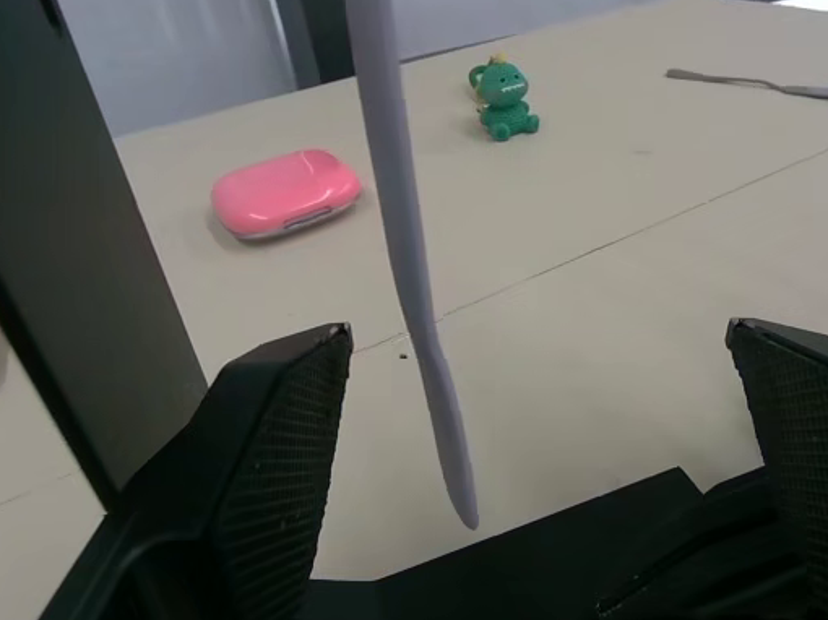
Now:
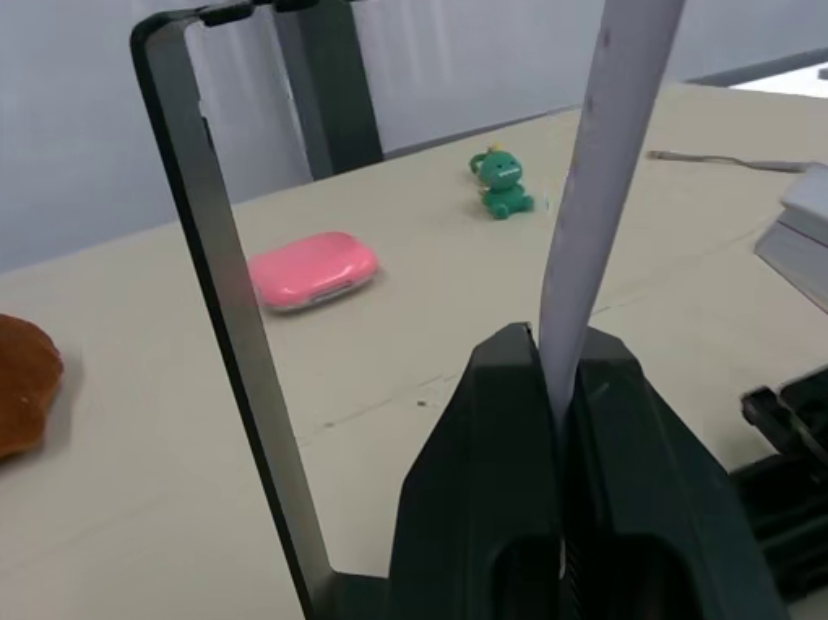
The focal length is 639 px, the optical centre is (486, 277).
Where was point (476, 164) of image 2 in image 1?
[476, 77]
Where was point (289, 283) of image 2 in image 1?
[260, 207]
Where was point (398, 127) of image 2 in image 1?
[393, 32]
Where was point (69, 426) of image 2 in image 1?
[4, 365]
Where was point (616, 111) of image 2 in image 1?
moved
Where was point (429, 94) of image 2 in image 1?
out of view
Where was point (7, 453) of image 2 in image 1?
out of view
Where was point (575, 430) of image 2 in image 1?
on the gripper
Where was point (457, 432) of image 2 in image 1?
on the gripper
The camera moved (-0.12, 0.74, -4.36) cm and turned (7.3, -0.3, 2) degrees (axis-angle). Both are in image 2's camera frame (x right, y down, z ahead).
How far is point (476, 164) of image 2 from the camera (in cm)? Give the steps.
Same point in image 1: (476, 77)
Lens distortion: small
Without the rotation = (476, 77) rotated by (-7.3, 0.3, -2) degrees = (474, 164)
Parallax in x = 474 - 476 = -2 px, too small to triangulate
Depth: about 59.1 cm
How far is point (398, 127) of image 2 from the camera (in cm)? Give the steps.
Same point in image 1: (393, 32)
Lens distortion: small
Without the rotation = (393, 32) rotated by (-7.3, 0.3, -2) degrees = (393, 125)
Parallax in x = 393 - 398 = -5 px, too small to triangulate
Depth: about 87.0 cm
